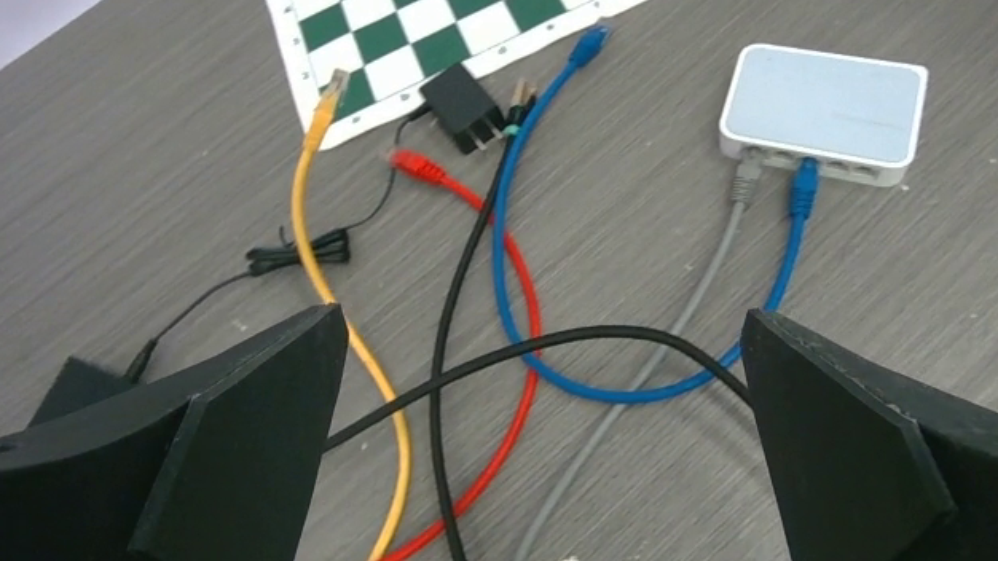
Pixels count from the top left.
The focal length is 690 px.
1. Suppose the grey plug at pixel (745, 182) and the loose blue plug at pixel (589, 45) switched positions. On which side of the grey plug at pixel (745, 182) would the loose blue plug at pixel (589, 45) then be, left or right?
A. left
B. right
B. right
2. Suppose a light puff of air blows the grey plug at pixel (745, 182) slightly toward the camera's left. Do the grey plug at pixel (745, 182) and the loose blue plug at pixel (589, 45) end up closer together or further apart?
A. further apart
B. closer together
B. closer together
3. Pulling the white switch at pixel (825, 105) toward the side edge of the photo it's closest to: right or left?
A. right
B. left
A. right
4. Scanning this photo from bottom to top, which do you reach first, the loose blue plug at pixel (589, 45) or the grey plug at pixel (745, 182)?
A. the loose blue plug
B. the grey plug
B. the grey plug
